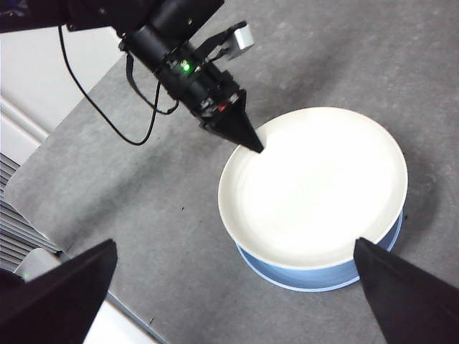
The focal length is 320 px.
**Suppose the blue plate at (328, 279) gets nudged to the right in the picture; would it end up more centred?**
no

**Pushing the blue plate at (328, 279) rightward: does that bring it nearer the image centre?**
no

